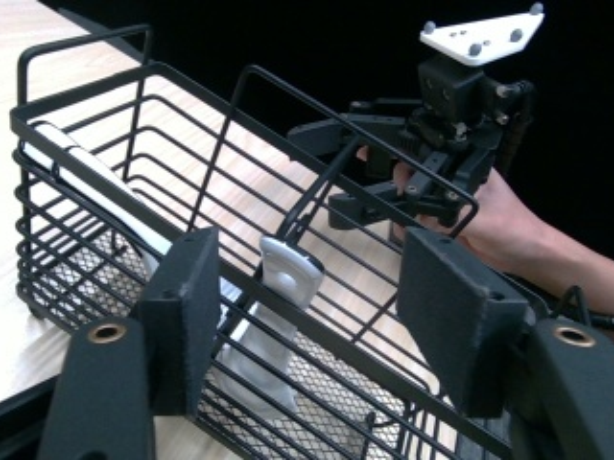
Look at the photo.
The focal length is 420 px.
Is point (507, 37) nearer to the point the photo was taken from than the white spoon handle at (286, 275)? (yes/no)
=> No.
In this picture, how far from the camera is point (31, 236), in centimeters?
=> It's about 16 cm away.
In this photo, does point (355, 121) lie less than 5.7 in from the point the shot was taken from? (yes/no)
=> No.
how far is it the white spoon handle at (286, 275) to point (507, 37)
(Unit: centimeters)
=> Looks like 24 cm.
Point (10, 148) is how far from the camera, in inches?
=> Close to 11 in.
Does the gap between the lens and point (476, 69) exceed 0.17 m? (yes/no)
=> Yes.
